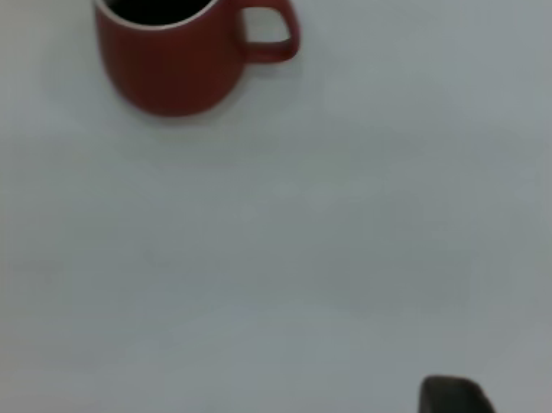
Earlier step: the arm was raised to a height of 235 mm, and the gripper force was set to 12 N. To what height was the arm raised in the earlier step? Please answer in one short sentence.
The arm was raised to a height of 235 mm.
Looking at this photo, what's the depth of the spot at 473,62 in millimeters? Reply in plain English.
The depth is 584 mm.
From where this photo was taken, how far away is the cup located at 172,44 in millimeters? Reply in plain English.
Its depth is about 497 mm.
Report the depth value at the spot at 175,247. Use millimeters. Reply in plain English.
It's 518 mm away.
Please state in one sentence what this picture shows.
The picture shows a dark red mug with a pale rim on a plain, light-coloured surface, with part of a dark object visible at the lower right edge.
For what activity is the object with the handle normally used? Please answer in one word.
Drinking
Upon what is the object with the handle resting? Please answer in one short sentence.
It is resting on a plain, light-coloured surface.
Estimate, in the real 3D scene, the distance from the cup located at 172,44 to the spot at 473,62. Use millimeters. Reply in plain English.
207 mm
